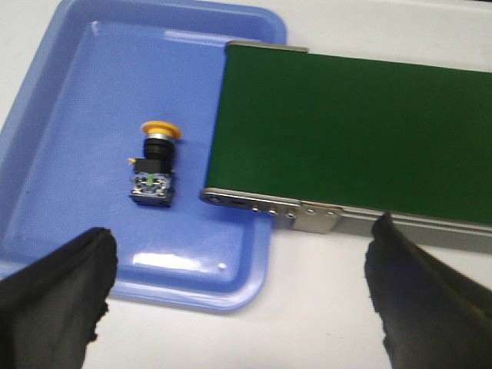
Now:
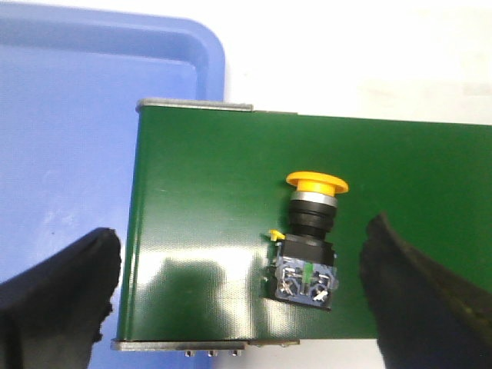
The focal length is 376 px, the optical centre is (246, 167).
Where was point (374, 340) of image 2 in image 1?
hidden
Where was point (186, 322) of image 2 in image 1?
[257, 180]
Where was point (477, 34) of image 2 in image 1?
out of view
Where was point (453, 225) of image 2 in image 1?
[474, 140]
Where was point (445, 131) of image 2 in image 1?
[469, 75]
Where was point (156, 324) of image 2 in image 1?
[236, 179]
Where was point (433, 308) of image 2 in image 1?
on the gripper
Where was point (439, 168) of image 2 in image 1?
[463, 100]
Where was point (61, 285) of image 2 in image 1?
on the gripper
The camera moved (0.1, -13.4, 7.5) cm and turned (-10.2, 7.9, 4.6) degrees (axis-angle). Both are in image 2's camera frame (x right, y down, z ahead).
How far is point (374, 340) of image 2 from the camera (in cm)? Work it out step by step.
Match in image 1: hidden, so can't triangulate
Depth by eye: about 30.2 cm
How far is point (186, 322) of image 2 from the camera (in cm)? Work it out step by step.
Match in image 1: (257, 180)
Lens distortion: small
Without the rotation = (257, 180) rotated by (10.2, -7.9, -4.6) degrees = (203, 114)
Shift in y = 114 - 322 = -208 px
Pixels from centre = 114 - 167 = -53 px
Depth = (focal length * move down - pixels from centre * move ahead) / shift = (376 * (-13.4) - (-53) * 7.5) / (-208) = (-5038.4 - (-397.5)) / (-208) = -4640.9 / (-208) = 22.3 cm
